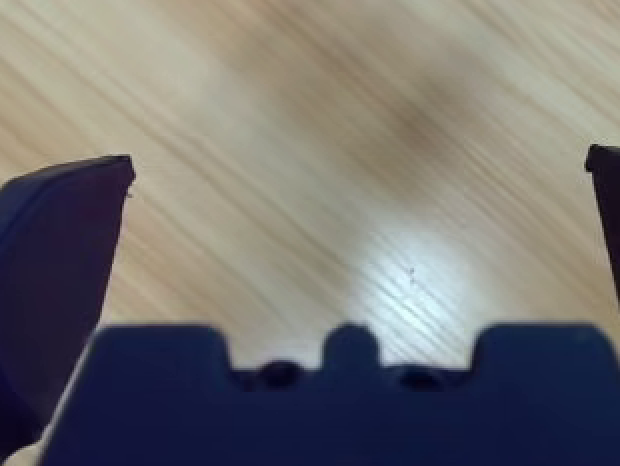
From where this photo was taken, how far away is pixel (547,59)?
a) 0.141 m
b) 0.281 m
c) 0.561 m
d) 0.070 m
b
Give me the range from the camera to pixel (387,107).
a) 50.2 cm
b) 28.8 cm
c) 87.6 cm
b
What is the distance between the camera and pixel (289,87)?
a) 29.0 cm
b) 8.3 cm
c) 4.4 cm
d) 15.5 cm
a
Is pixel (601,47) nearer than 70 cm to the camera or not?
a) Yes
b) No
a
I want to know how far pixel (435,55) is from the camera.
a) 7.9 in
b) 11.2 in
b
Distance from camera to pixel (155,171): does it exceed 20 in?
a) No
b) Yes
a
